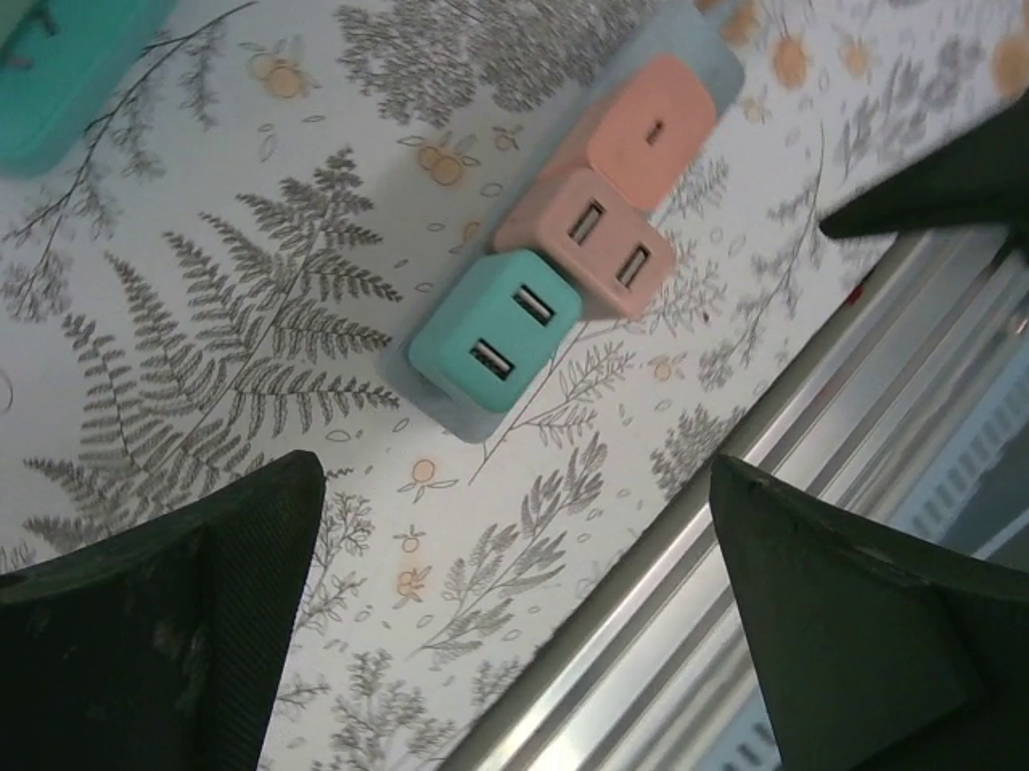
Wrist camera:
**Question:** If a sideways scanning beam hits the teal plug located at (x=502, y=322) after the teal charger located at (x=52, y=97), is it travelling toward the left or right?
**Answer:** right

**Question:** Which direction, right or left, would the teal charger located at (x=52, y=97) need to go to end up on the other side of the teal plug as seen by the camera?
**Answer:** right

